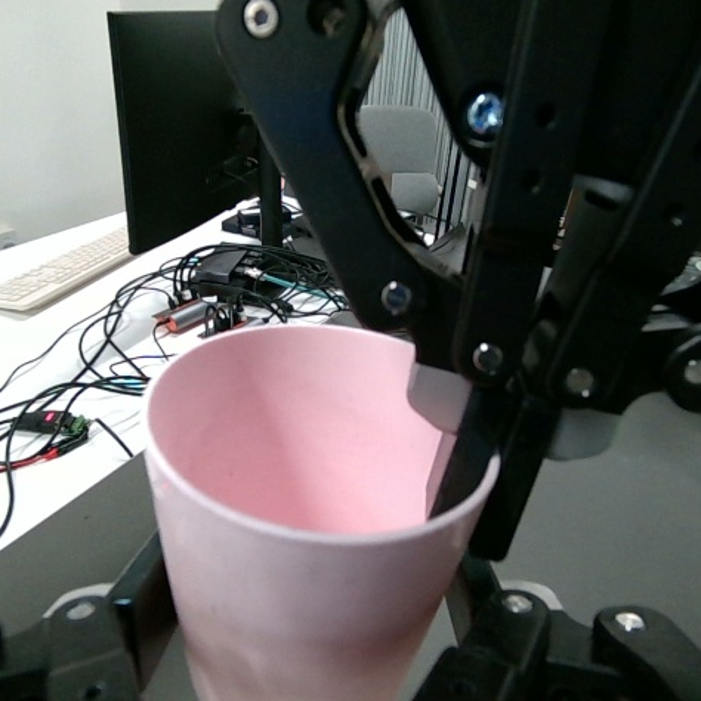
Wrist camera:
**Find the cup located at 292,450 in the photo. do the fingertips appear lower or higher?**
lower

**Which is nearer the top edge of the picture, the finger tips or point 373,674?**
the finger tips

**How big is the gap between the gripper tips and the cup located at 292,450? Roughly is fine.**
about 0.04 metres

